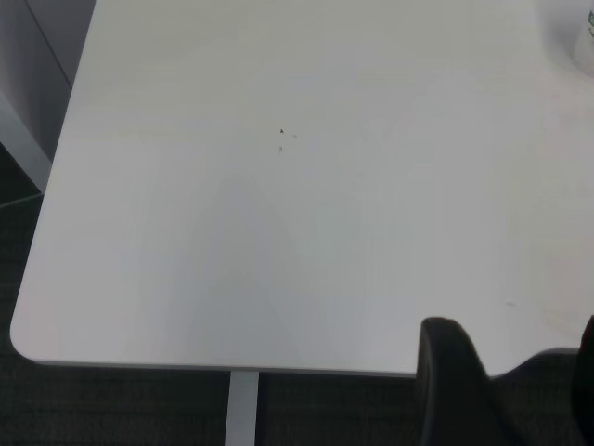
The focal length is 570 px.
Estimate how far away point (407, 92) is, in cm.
59.3
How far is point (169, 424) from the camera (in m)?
1.205
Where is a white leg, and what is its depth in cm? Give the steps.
Position in the image: (239, 432)
Edges: (228, 408), (255, 409)
Span in pixels = sqrt((255 - 228)**2 + (409 - 408)**2) = 27 px
Physical span ~ 5.9 cm
Depth = focal length * physical span / span in pixels = 570 * 5.9 / 27 = 124.6 cm
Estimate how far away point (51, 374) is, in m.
1.259
